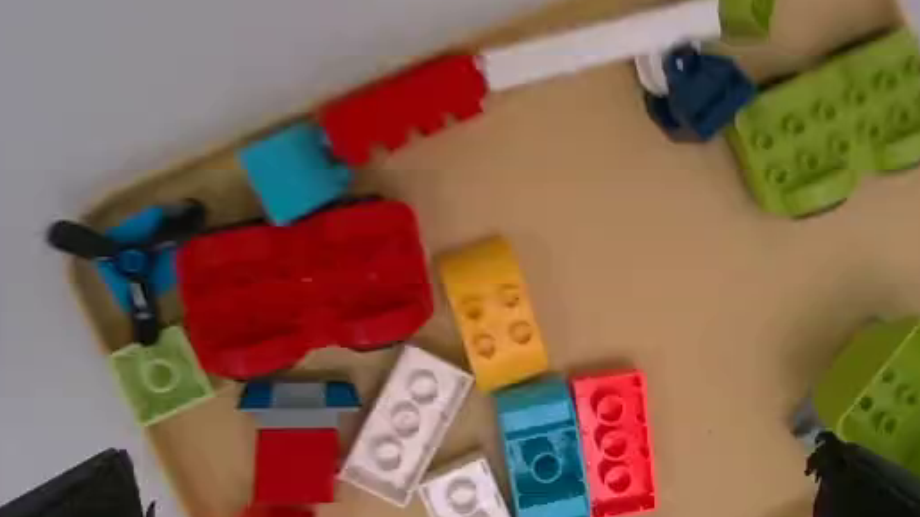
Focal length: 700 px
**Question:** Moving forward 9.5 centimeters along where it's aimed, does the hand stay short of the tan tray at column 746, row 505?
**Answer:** yes

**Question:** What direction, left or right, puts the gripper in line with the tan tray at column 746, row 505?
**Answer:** right

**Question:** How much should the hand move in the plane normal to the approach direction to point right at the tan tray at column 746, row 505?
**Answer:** 12.8 centimeters right, then 18.9 centimeters down

